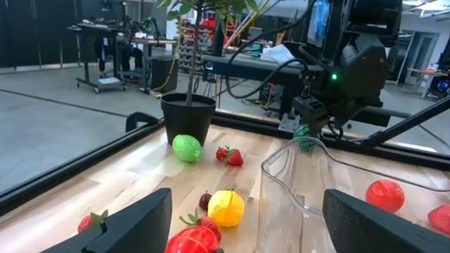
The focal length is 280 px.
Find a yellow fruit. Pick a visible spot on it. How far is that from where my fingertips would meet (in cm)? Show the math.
Where the fingertips would meet: pixel (249, 200), depth ≈ 11.0 cm
Yellow fruit: pixel (226, 204), depth ≈ 36.3 cm
Ahead = object depth − fingertip depth = 36.3 − 11.0 = 25.3 cm
Right of the fingertips ≈ -0.7 cm
Down from the fingertips ≈ 4.9 cm
Total distance = √(ahead² + right² + down²) = √(25.3² + (-0.7)² + 4.9²) = 25.8 cm
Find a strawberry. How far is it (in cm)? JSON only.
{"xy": [448, 217], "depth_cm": 41.2}
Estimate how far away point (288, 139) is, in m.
0.707
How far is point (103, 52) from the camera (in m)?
4.325
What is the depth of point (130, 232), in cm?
7.0
